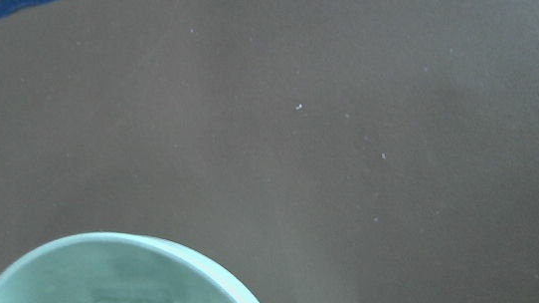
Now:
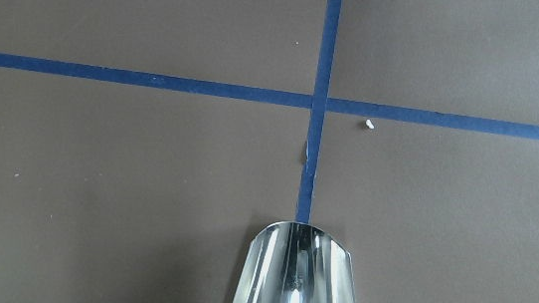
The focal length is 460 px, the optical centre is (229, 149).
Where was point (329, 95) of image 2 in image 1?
out of view
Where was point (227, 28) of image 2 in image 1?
out of view
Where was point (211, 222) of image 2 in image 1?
out of view
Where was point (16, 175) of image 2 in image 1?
[298, 107]
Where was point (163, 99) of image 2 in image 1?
out of view
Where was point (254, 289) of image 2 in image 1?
out of view
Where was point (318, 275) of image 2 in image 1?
out of view
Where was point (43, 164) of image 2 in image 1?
[338, 72]
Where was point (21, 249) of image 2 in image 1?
[348, 230]
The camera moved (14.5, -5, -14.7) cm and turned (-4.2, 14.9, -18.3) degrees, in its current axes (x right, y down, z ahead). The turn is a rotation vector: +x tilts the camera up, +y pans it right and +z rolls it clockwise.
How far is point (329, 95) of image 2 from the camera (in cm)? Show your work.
In image 1: out of view, so can't triangulate
Depth ≈ 33.8 cm
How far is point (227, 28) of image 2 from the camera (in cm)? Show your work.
In image 1: out of view, so can't triangulate
Depth ≈ 33.9 cm
